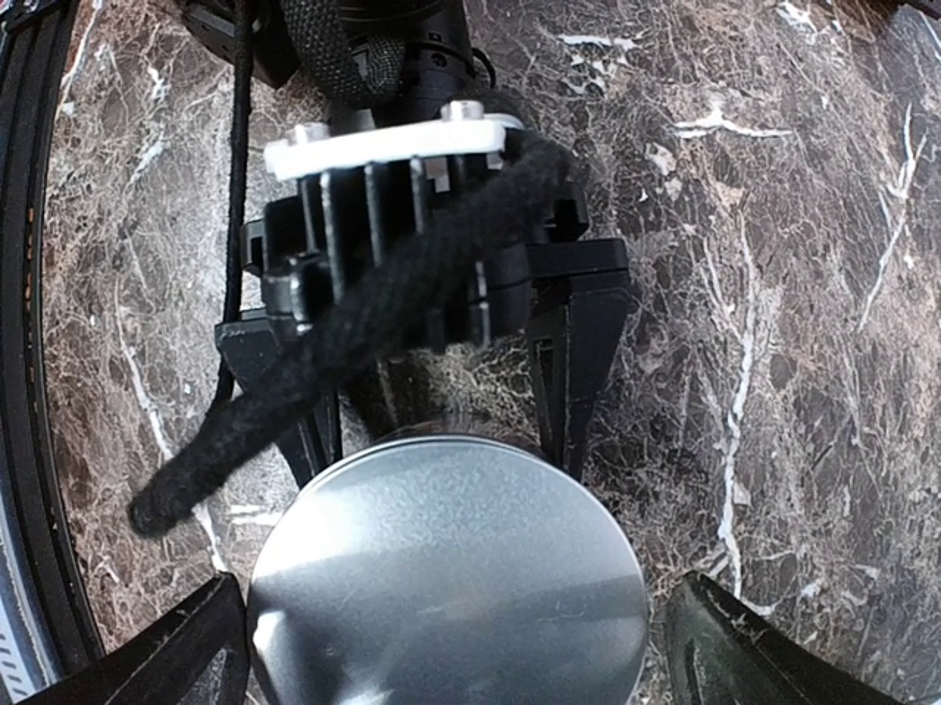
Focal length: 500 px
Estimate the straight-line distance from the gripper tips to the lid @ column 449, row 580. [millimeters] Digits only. 11
